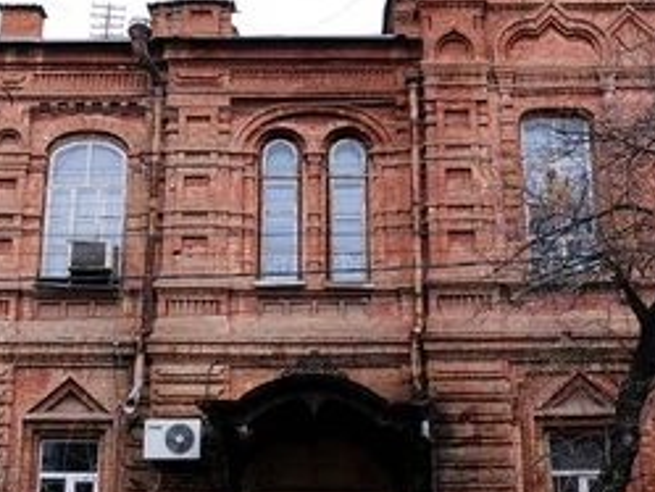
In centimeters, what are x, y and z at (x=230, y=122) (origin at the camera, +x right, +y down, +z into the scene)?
(-129, -164, 1521)

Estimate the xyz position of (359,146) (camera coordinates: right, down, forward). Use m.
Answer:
(0.42, -1.34, 15.48)

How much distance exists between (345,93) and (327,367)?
3.77 metres

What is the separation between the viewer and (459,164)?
1448 centimetres

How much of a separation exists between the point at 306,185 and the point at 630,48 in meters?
4.39

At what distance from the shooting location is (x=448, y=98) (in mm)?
14730

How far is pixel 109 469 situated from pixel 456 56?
22.4 ft

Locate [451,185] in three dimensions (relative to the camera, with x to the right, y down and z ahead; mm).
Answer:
(1545, -757, 14425)

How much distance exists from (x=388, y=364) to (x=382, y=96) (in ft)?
12.0

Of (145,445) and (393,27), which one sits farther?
(393,27)

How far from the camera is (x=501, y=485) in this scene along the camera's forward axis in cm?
1325

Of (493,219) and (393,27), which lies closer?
(493,219)

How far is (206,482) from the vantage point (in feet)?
44.9

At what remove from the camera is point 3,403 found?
14.2 m

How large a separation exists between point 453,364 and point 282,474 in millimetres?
2470

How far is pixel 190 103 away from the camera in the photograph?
15.2 metres

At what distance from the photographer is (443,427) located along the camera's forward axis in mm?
13511

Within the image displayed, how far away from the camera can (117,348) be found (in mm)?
14362

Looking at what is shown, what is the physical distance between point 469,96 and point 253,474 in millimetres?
5485

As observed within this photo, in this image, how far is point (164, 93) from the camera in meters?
15.4
